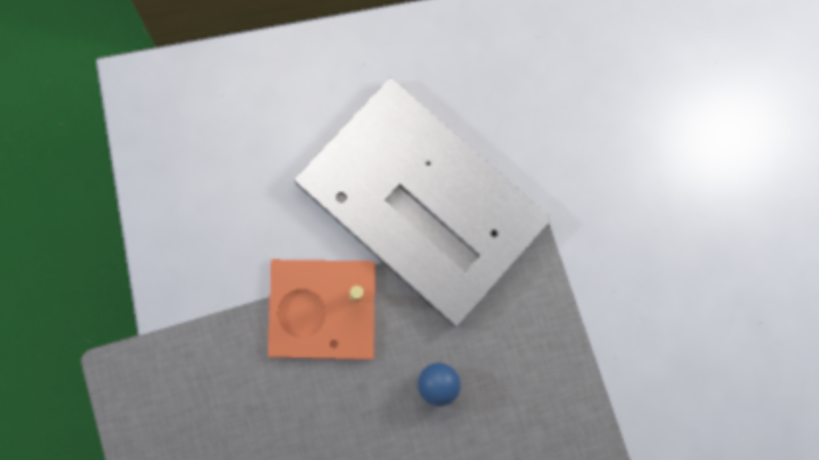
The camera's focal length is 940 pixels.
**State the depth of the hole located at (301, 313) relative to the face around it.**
0.3 inches.

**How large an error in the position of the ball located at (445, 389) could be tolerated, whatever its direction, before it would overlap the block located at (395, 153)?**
1.4 inches.

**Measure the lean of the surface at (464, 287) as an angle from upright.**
90°.

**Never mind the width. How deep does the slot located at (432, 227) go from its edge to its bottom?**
0.7 inches.

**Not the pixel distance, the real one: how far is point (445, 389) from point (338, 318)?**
4.7 inches.

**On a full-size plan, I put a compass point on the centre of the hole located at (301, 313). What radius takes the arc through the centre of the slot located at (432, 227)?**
5.8 inches.

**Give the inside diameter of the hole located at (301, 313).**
1.8 inches.

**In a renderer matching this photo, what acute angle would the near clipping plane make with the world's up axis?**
81°.

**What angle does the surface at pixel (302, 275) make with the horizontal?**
0°.

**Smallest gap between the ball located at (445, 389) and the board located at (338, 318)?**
1.8 inches.

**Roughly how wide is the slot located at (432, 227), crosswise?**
0.9 inches.

